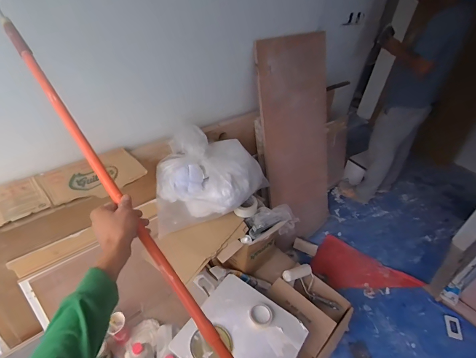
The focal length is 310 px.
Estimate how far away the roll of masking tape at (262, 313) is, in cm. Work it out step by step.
Edges: (249, 315), (273, 315)
Real size ~ 9.9 cm
Apparent size = 273 - 249 = 24 px
Depth = focal length * real size / apparent size = 310 * 9.9 / 24 = 127.9 cm
